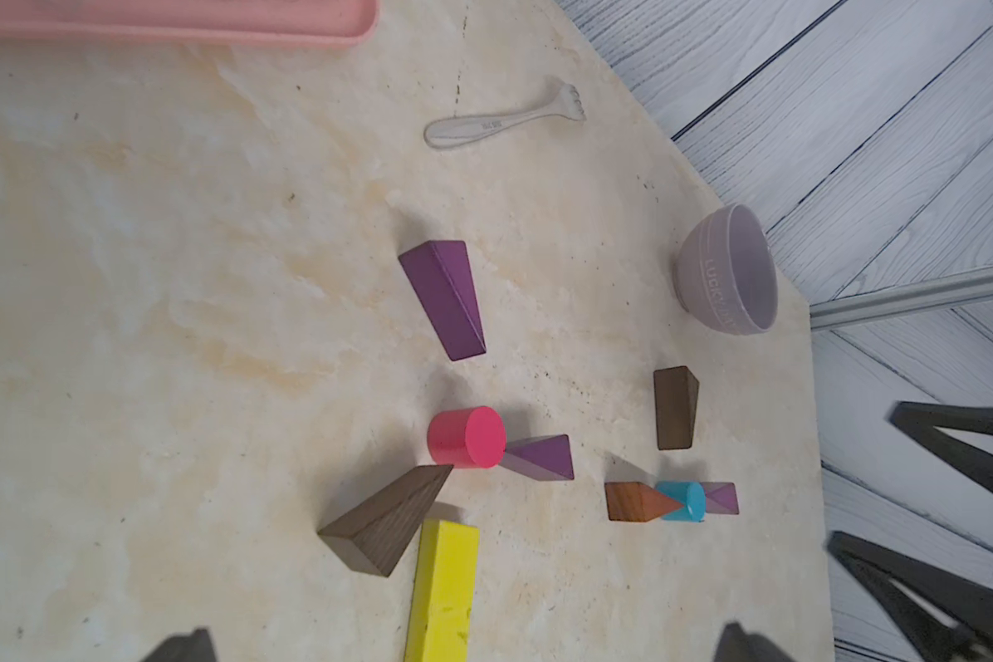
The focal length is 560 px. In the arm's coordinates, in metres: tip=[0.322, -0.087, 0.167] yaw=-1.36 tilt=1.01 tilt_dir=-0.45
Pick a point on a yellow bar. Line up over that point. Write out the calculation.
Yellow bar: pixel (449, 542)
Spot straight below the gripper: (154, 569)
Gap right in the image: about 0.132 m
Gap up in the image: about 0.002 m
Image right, in the arm's axes = (cos(yaw), sin(yaw)) = (cos(-1.36), sin(-1.36)) = (0.209, -0.978)
Image up, in the arm's axes = (-sin(yaw), cos(yaw)) = (0.978, 0.209)
Move = gap right * image right + gap up * image up = 0.132 * (0.209, -0.978) + 0.002 * (0.978, 0.209) = (0.030, -0.129) m
Goal = tip + move = (0.322, -0.087) + (0.030, -0.129) = (0.352, -0.216) m
Distance to move = sqrt(0.030^2 + (-0.129)^2) = 0.132 m
Lined up already (within 0.02 m)? 0.132 >= 0.02, so no
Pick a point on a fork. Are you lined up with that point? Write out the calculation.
Fork: pixel (460, 130)
Spot straight below the gripper: (154, 569)
Gap right in the image: about 0.150 m
Gap up in the image: about 0.233 m
Image right, in the arm's axes = (cos(yaw), sin(yaw)) = (cos(-1.36), sin(-1.36)) = (0.209, -0.978)
Image up, in the arm's axes = (-sin(yaw), cos(yaw)) = (0.978, 0.209)
Move = gap right * image right + gap up * image up = 0.150 * (0.209, -0.978) + 0.233 * (0.978, 0.209) = (0.259, -0.098) m
Goal = tip + move = (0.322, -0.087) + (0.259, -0.098) = (0.581, -0.185) m
Distance to move = sqrt(0.259^2 + (-0.098)^2) = 0.277 m
Lined up (within 0.02 m)? 0.277 >= 0.02, so no
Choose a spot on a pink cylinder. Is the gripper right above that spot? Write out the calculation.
Pink cylinder: pixel (466, 438)
Spot straight below the gripper: (154, 569)
Gap right in the image: about 0.129 m
Gap up in the image: about 0.049 m
Image right, in the arm's axes = (cos(yaw), sin(yaw)) = (cos(-1.36), sin(-1.36)) = (0.209, -0.978)
Image up, in the arm's axes = (-sin(yaw), cos(yaw)) = (0.978, 0.209)
Move = gap right * image right + gap up * image up = 0.129 * (0.209, -0.978) + 0.049 * (0.978, 0.209) = (0.075, -0.116) m
Goal = tip + move = (0.322, -0.087) + (0.075, -0.116) = (0.397, -0.203) m
Distance to move = sqrt(0.075^2 + (-0.116)^2) = 0.138 m
Lined up (within 0.02 m)? 0.138 >= 0.02, so no
